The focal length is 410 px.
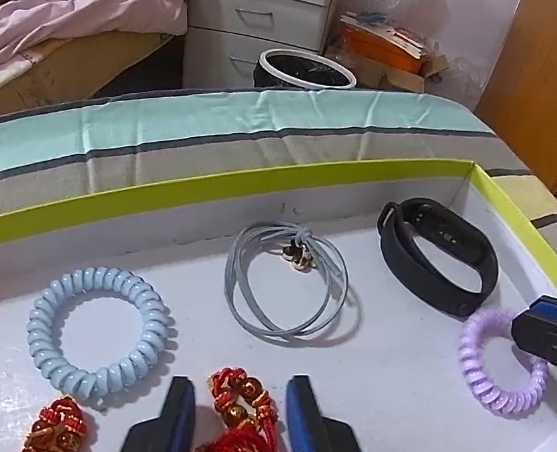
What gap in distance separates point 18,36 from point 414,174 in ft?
2.357

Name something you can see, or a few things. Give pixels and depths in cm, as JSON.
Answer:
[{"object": "green-rimmed tray", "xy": [181, 187], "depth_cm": 16.0}, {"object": "red knotted charm", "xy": [239, 439], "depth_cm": 10.3}]

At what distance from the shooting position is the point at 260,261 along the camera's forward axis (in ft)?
0.574

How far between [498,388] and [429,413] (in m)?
0.035

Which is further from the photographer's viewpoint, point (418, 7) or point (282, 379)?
point (418, 7)

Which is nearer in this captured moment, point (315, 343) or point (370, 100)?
point (315, 343)

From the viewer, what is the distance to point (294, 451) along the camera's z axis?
10.0 centimetres

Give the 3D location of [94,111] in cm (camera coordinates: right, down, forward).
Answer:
(-11.5, -7.7, 23.6)

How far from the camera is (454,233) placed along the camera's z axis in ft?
0.659

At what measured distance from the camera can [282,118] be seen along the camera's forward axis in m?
0.267

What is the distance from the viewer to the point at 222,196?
17.0 centimetres

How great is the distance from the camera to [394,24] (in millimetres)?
1317

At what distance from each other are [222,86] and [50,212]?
3.712ft

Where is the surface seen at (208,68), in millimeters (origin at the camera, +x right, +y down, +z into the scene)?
(-200, -477, 1155)

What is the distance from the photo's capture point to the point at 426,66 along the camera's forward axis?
1.300m

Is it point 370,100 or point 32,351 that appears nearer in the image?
point 32,351

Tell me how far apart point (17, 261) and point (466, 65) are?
1611 millimetres

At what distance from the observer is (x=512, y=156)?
0.320m
